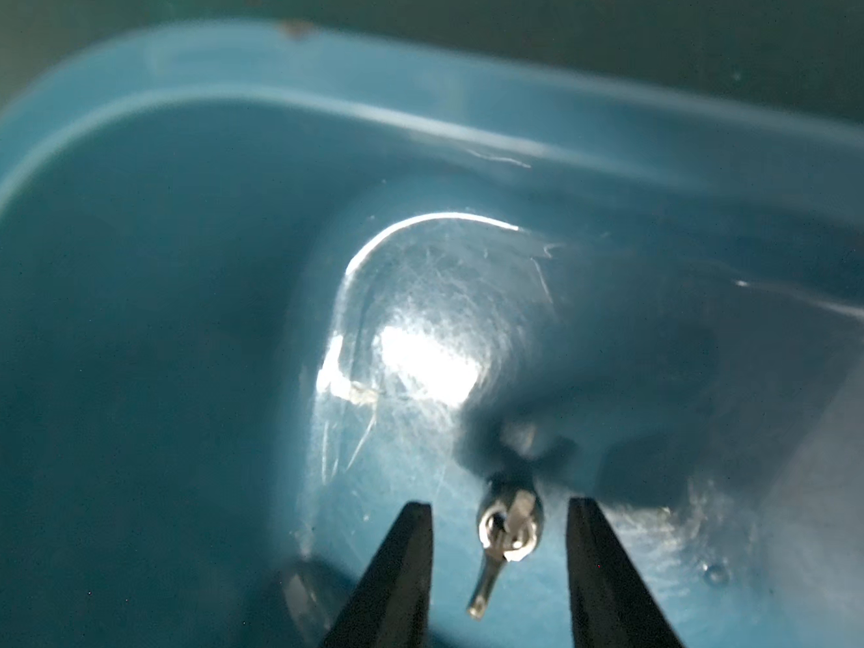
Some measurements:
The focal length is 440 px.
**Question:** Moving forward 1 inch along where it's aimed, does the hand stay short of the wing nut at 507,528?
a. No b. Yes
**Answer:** a. No

